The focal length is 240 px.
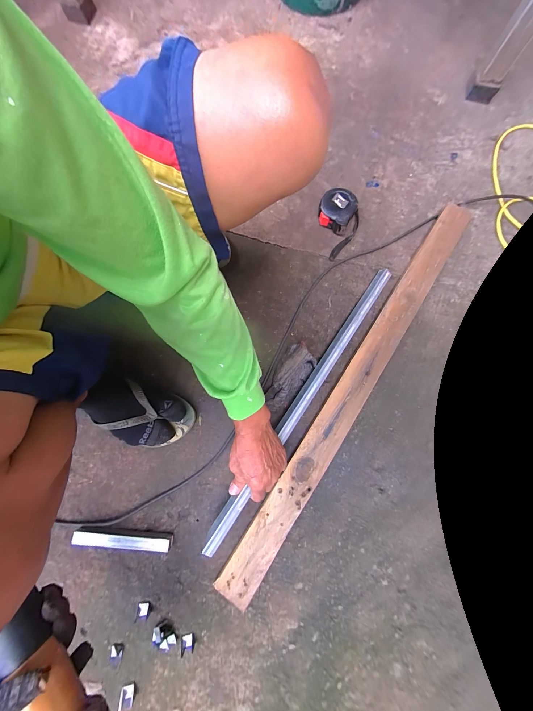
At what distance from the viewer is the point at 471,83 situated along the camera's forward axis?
1.984ft

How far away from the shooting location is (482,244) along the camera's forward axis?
543 mm

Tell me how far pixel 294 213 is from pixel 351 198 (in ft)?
0.411

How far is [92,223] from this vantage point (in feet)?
0.504

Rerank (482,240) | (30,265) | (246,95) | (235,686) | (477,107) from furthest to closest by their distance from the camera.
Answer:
(477,107)
(482,240)
(235,686)
(30,265)
(246,95)

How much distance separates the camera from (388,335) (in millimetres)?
483

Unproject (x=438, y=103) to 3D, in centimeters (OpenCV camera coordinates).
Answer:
(43.6, -63.7, 61.8)

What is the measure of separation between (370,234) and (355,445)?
454 millimetres

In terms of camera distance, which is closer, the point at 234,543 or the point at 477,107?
the point at 234,543

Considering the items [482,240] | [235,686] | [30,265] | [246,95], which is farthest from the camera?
[482,240]

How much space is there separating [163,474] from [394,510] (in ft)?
1.391

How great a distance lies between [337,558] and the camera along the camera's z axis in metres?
0.425

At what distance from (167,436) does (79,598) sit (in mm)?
300

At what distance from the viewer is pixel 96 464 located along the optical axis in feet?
1.493

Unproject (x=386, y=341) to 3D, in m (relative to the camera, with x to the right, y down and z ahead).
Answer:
(0.237, -0.027, 0.481)

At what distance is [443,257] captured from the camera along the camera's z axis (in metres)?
0.510

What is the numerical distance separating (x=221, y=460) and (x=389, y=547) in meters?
0.333

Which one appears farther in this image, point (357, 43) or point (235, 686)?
point (357, 43)

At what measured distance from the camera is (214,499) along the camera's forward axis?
17.59 inches

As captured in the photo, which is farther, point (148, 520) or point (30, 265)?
point (148, 520)

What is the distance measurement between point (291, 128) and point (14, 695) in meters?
0.559

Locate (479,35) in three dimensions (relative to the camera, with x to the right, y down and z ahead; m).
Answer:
(0.560, -0.839, 0.641)

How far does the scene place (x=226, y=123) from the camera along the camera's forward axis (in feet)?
0.607
